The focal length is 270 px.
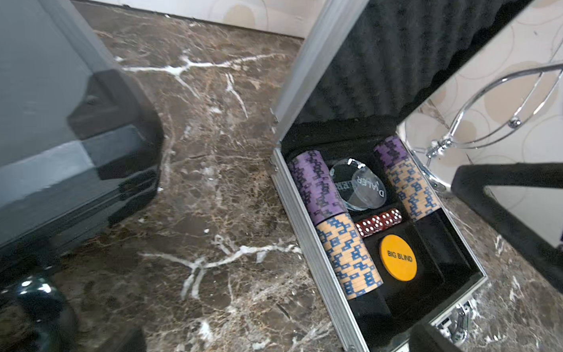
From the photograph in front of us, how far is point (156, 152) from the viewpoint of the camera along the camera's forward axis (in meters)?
0.173

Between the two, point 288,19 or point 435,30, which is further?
point 288,19

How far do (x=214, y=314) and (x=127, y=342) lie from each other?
0.141m

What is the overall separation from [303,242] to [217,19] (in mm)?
362

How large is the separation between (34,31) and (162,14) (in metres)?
0.247

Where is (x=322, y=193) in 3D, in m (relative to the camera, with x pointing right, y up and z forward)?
(0.040, -0.017, 0.264)

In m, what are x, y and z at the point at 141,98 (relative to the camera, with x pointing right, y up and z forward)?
(-0.087, 0.045, 0.167)

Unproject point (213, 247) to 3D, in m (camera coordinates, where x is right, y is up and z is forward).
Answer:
(-0.062, -0.061, 0.237)

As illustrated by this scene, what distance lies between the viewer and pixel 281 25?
0.487 metres

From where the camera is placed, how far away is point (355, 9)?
178mm

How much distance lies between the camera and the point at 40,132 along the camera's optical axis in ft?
0.424

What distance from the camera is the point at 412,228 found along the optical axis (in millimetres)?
332

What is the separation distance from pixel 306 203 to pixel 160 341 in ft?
0.539

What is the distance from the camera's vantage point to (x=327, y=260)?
0.787ft

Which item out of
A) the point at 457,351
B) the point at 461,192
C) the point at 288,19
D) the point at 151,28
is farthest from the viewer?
the point at 288,19

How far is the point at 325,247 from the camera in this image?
9.94 inches

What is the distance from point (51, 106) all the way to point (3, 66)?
32mm

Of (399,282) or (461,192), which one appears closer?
(461,192)

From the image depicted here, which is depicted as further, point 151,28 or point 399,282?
point 151,28

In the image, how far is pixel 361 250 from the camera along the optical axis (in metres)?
0.246

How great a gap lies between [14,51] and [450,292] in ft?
1.294

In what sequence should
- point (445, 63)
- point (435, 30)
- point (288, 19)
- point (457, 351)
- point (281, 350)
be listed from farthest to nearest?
point (288, 19)
point (445, 63)
point (435, 30)
point (281, 350)
point (457, 351)

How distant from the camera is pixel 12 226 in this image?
12.9 centimetres
